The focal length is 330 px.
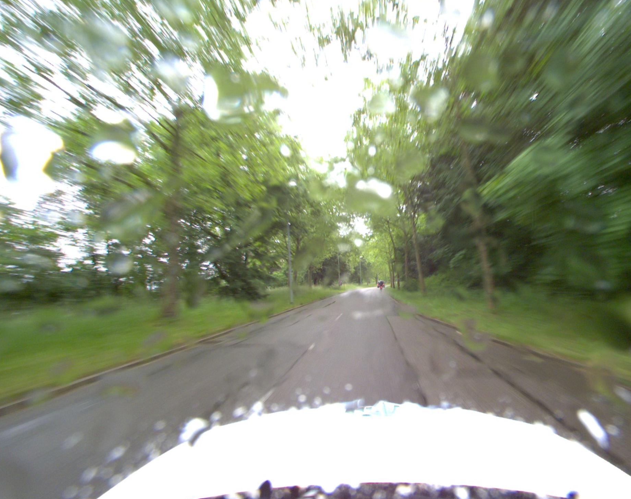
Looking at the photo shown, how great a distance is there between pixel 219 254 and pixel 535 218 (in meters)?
18.5

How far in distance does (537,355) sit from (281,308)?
16.6 metres

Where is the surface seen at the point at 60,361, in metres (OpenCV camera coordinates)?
(-5.29, 2.38, 7.81)

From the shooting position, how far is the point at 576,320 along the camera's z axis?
7.19 m

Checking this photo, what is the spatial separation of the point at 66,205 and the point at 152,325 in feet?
43.0

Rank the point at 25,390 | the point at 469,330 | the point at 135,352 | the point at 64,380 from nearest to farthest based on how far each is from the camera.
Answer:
the point at 25,390, the point at 64,380, the point at 135,352, the point at 469,330

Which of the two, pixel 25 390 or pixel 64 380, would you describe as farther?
pixel 64 380

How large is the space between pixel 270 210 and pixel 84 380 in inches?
707

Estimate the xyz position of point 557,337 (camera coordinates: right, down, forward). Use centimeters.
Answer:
(488, 173, 589)

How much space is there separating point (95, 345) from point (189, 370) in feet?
13.4

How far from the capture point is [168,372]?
22.4 ft

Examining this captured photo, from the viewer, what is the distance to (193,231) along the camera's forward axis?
70.0 feet

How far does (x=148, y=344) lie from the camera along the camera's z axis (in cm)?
911

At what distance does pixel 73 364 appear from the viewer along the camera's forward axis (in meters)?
7.07

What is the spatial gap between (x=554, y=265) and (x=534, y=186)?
218cm

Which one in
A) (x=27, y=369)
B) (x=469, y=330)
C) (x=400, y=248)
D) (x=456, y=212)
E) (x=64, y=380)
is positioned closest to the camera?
(x=64, y=380)

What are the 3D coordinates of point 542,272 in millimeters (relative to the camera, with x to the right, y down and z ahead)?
(5042, 485, 6649)

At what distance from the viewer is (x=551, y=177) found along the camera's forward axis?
4949 millimetres

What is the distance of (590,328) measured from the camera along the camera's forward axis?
6096 millimetres

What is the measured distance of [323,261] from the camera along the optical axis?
6184 centimetres

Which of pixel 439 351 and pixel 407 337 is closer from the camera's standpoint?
pixel 439 351

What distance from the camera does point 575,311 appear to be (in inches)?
291

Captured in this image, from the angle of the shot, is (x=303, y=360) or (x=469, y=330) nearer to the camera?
(x=303, y=360)
